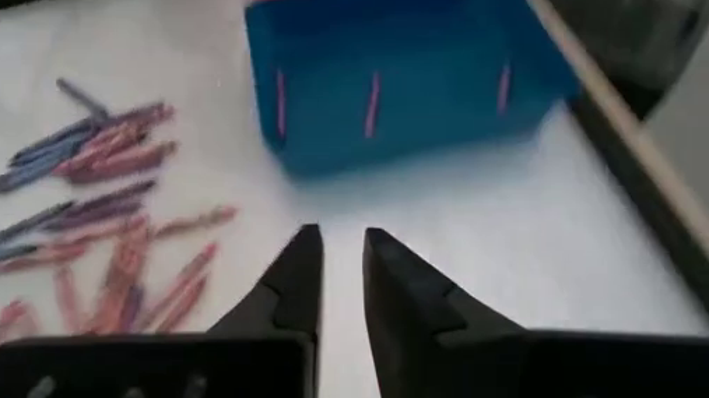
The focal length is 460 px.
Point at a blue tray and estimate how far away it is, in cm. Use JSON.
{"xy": [430, 28], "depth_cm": 48.9}
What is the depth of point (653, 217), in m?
0.342
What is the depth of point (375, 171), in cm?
40.6
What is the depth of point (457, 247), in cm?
35.7
